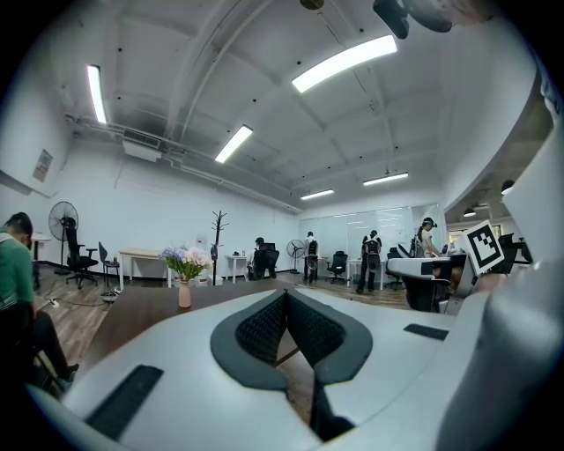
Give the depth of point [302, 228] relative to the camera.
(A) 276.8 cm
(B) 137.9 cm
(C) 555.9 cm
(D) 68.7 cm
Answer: C
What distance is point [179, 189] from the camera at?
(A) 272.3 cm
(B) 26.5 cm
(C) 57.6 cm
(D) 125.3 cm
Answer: A
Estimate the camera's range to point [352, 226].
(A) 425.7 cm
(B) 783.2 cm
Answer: A
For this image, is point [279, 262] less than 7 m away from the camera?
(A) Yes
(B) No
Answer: A
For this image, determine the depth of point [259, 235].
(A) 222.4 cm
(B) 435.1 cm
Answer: B
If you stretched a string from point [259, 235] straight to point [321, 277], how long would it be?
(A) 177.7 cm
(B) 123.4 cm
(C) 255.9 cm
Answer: C
